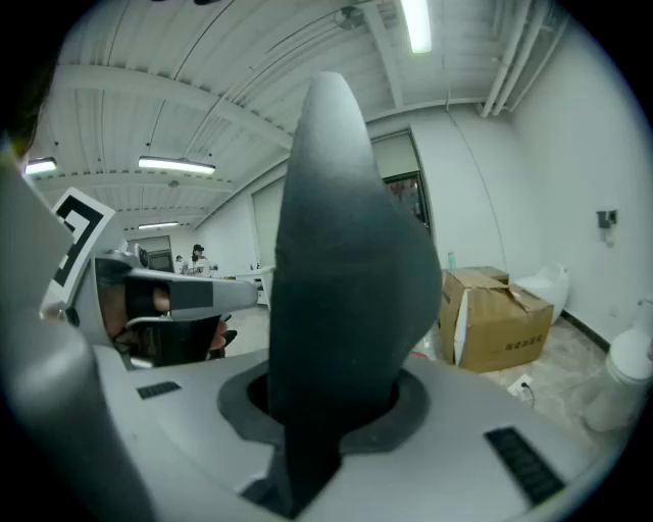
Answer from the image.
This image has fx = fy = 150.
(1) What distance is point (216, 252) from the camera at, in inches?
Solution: approx. 160.1 inches
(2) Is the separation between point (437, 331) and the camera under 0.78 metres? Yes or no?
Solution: no
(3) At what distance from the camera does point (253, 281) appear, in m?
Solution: approx. 2.723 metres
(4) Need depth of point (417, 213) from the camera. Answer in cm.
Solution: approx. 194.6 centimetres
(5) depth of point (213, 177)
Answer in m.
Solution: approx. 2.556 metres
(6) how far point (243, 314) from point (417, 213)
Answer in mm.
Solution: approx. 3560 millimetres
